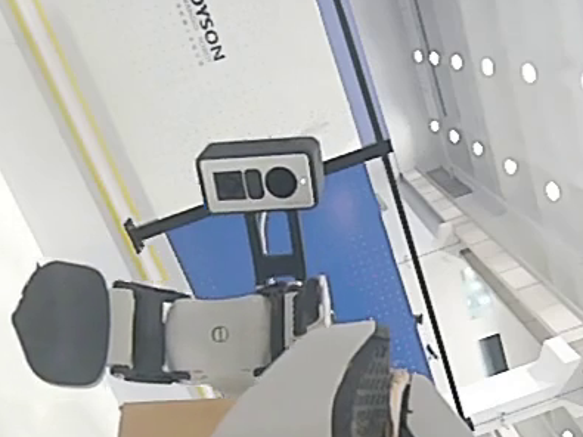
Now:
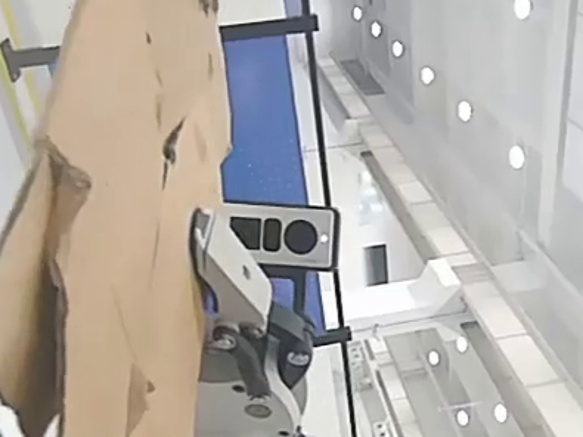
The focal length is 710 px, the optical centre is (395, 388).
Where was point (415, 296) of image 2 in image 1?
[537, 377]
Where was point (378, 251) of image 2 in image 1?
[493, 342]
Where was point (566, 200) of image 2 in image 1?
out of view
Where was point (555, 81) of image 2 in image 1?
out of view
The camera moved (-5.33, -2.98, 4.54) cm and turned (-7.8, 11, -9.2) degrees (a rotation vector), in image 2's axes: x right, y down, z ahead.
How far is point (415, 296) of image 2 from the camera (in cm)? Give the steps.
In image 1: (537, 377)
Lens distortion: small
Without the rotation = (537, 377) rotated by (7.8, -11, 9.2) degrees = (408, 293)
Disparity in x = 408 - 415 = -7 px, too small to triangulate
Estimated depth ≈ 724.5 cm
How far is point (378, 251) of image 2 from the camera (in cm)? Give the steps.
In image 1: (493, 342)
Lens distortion: small
Without the rotation = (493, 342) rotated by (7.8, -11, 9.2) degrees = (371, 250)
Disparity in x = 371 - 378 = -7 px, too small to triangulate
Estimated depth ≈ 746.0 cm
